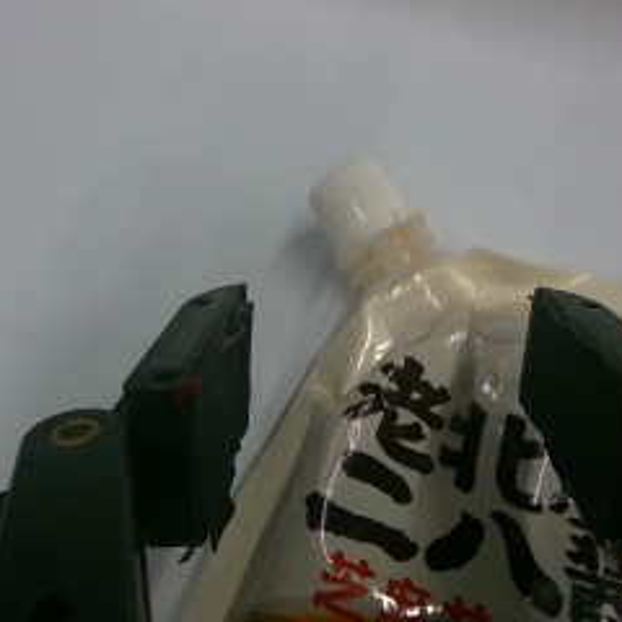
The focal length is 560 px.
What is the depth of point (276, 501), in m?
0.097
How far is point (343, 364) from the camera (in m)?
0.107
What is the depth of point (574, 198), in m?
0.139
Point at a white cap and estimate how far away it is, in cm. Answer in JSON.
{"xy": [358, 200], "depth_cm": 11.0}
